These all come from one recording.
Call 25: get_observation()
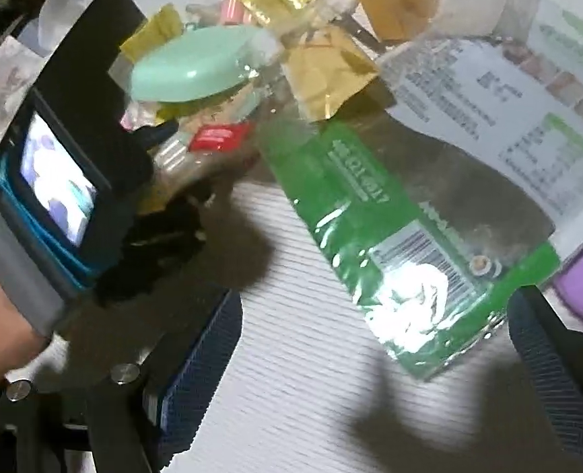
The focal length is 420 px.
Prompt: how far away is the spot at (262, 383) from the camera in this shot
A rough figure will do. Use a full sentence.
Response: The spot at (262, 383) has a depth from the camera of 267 mm.

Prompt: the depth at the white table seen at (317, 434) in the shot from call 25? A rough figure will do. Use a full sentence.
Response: The range from the camera to the white table seen at (317, 434) in the shot from call 25 is 239 mm.

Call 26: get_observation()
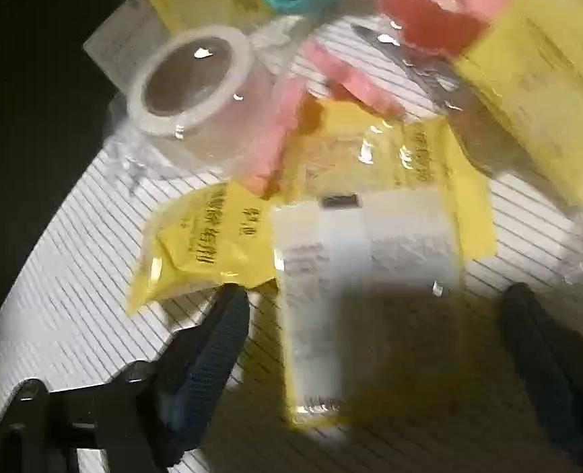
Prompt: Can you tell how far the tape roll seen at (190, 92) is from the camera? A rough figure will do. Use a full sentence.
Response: The distance from the camera to the tape roll seen at (190, 92) is 175 mm.

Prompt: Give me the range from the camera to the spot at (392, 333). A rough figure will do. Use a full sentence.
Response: The z-distance from the camera to the spot at (392, 333) is 102 mm.

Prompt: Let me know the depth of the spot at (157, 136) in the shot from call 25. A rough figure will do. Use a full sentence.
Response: The spot at (157, 136) in the shot from call 25 appears at a camera distance of 292 mm.

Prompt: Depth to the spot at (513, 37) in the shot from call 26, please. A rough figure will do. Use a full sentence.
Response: The spot at (513, 37) in the shot from call 26 lies at roughly 108 mm from the camera.

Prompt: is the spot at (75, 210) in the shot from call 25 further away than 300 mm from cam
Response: No

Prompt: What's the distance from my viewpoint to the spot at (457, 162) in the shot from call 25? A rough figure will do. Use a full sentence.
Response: The distance between the camera and the spot at (457, 162) in the shot from call 25 comes out to 229 mm.

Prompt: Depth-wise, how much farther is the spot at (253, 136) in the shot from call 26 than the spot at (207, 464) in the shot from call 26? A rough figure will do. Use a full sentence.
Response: The spot at (253, 136) in the shot from call 26 sits deeper in the scene than the spot at (207, 464) in the shot from call 26, by 37 mm.

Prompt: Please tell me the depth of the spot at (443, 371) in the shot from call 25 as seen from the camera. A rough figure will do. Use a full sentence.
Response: The estimated depth of the spot at (443, 371) in the shot from call 25 from the camera is 221 mm.

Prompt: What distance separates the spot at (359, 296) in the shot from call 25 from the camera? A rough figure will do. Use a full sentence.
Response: Along the camera's viewing axis, the spot at (359, 296) in the shot from call 25 is 220 mm out.

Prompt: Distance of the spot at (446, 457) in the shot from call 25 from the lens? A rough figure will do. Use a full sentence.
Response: The spot at (446, 457) in the shot from call 25 is at a depth of 203 mm.

